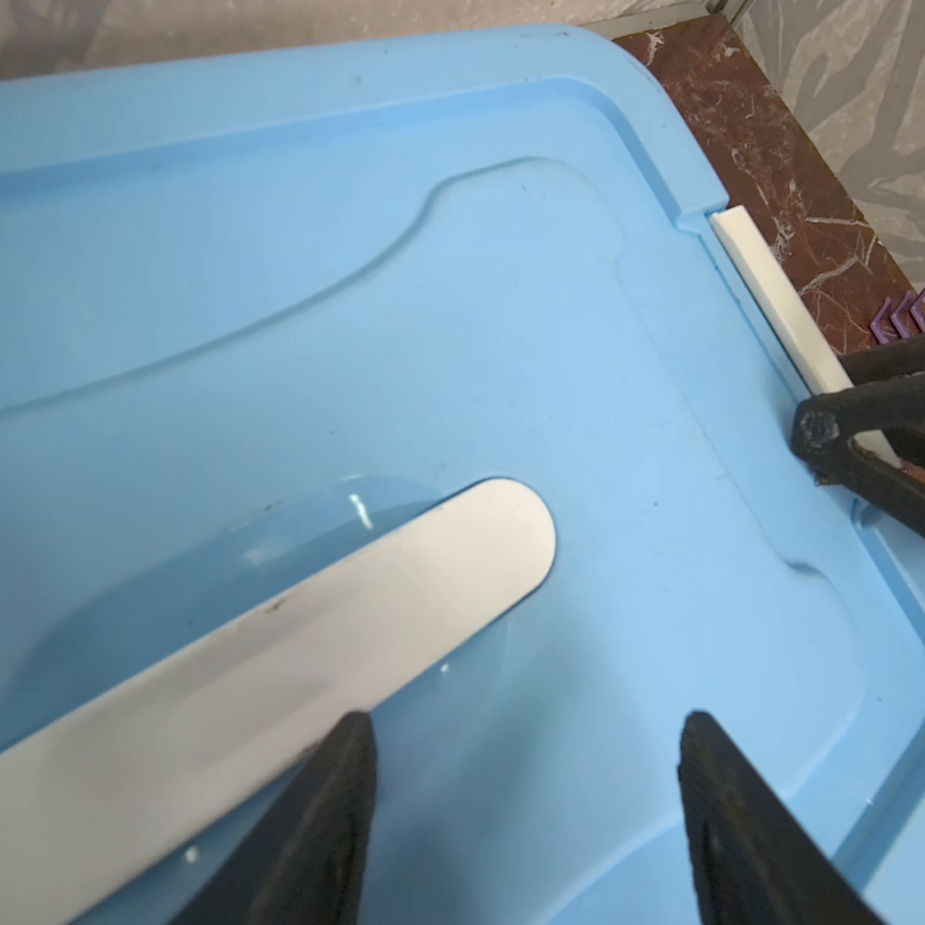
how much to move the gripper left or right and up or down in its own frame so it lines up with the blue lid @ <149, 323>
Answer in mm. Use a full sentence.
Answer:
The in-plane displacement from the gripper axis to the blue lid @ <149, 323> amounts to 72 millimetres left and 57 millimetres up.
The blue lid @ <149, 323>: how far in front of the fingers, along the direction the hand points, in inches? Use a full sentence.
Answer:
The blue lid @ <149, 323> lies ahead of the gripper tips, along the gripper axis, by 1.7 inches.
